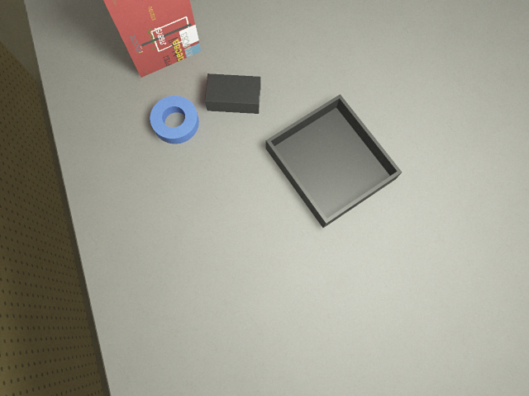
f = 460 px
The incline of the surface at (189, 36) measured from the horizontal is 90 degrees.
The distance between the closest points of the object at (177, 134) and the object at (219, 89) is 0.6in.
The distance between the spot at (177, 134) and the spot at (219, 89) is 3.3in.
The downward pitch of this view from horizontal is 74 degrees.
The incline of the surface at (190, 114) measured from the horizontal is 0 degrees.
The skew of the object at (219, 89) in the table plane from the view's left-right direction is 4 degrees.
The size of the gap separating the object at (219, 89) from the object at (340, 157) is 2.0in.
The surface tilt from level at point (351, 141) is 0 degrees.
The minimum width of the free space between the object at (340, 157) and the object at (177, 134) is 4.0in.
